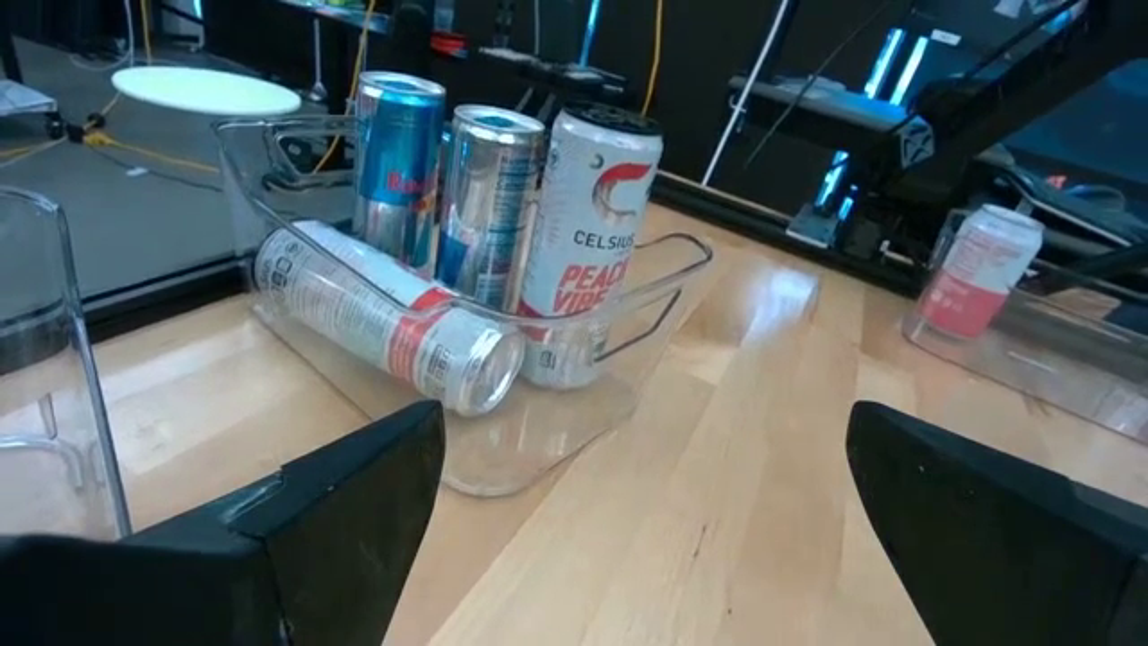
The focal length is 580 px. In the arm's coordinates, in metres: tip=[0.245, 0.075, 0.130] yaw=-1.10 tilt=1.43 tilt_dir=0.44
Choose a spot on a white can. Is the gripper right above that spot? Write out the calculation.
White can: pixel (449, 350)
Where the gripper would land: below the picture
Gap right in the picture ~ -0.057 m
Gap up in the picture ~ 0.160 m
Picture right, in the arm's axes = (cos(yaw), sin(yaw)) = (cos(-1.10), sin(-1.10)) = (0.454, -0.891)
Picture up, in the arm's axes = (-sin(yaw), cos(yaw)) = (0.891, 0.454)
Move = gap right * picture right + gap up * picture up = -0.057 * (0.454, -0.891) + 0.160 * (0.891, 0.454) = (0.117, 0.123) m
Goal = tip + move = (0.245, 0.075) + (0.117, 0.123) = (0.362, 0.198) m
Length of the move = sqrt(0.117**2 + 0.123**2) = 0.170 m
Lined up (within 0.02 m)? 0.170 >= 0.02, so no
